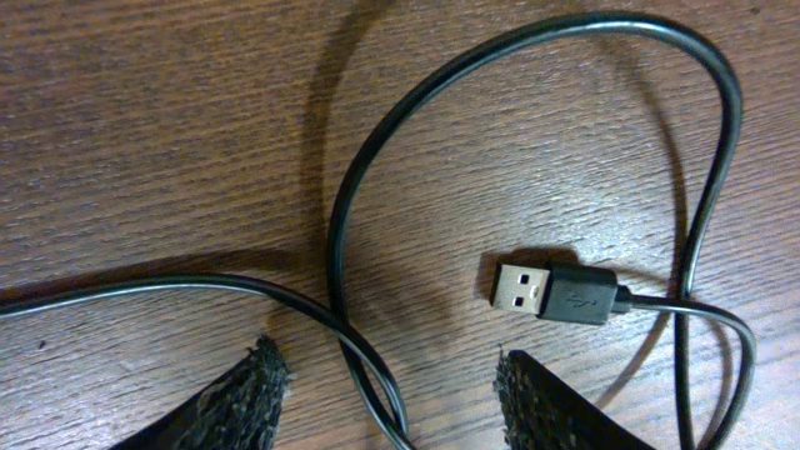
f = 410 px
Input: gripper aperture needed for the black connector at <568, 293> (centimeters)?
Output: 1.5 cm
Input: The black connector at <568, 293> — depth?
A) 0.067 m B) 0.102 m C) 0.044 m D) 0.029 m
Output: B
